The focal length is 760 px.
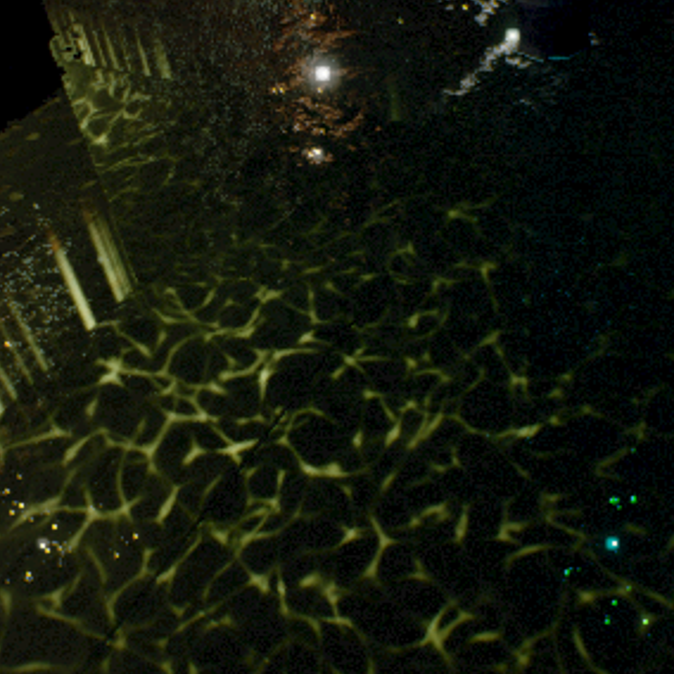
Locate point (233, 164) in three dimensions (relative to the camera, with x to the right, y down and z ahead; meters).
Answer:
(-1.82, -3.02, 12.78)

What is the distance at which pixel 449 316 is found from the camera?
33.5 feet

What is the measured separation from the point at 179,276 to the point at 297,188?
2.72 metres

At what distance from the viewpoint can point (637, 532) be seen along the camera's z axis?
825 cm

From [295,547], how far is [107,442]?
7.95ft

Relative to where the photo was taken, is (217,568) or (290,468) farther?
(290,468)

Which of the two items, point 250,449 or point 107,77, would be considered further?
point 107,77

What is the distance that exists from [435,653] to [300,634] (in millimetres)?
1222

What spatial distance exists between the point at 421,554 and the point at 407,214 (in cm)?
498

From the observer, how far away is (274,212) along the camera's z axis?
471 inches

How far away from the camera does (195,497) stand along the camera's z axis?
8.63 metres

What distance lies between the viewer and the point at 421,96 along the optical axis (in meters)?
11.3

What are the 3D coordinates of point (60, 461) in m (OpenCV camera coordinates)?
(-3.17, 1.37, 8.68)

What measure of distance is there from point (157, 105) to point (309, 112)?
3.49 metres

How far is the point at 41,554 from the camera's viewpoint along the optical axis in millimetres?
8150

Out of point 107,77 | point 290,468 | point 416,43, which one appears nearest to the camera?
point 290,468

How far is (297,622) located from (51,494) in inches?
117

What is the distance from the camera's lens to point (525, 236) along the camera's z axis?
8219 millimetres

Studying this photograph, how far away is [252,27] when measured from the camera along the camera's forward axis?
12008 millimetres

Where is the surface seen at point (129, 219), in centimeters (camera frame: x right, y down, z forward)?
(-350, -199, 1224)

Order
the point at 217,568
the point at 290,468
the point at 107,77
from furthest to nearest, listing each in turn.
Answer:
1. the point at 107,77
2. the point at 290,468
3. the point at 217,568

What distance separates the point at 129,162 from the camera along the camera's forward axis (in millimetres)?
13526
